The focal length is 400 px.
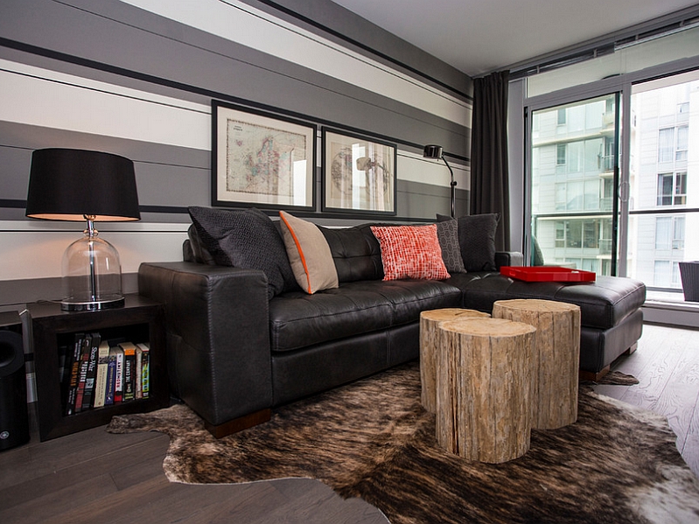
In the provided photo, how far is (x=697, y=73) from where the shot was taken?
12.3 feet

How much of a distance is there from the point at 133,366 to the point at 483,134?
4.23m

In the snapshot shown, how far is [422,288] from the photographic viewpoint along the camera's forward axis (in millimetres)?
2504

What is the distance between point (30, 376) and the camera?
199cm

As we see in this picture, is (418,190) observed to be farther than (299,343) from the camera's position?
Yes

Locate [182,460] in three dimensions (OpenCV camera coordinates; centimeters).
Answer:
(-59, 70, 144)

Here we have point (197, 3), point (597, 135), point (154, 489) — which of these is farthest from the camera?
point (597, 135)

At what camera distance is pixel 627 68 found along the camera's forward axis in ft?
12.8

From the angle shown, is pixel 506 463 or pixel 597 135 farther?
pixel 597 135

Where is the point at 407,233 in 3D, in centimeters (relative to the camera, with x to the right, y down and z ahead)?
(43, -22, 301)

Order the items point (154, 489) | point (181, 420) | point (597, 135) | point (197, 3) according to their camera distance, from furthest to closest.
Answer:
point (597, 135), point (197, 3), point (181, 420), point (154, 489)

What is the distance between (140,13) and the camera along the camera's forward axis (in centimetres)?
225

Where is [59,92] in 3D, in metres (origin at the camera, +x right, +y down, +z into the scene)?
(-1.43, -0.84, 2.01)

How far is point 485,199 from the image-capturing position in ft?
15.1

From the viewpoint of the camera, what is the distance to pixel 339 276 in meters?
2.74

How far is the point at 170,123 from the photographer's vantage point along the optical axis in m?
2.39

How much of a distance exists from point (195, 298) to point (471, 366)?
1067mm

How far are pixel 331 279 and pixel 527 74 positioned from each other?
146 inches

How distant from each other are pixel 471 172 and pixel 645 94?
93.1 inches

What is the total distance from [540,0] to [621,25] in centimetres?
105

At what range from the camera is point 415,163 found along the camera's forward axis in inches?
162

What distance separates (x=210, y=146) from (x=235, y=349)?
4.96 feet

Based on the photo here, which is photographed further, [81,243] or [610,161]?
[610,161]
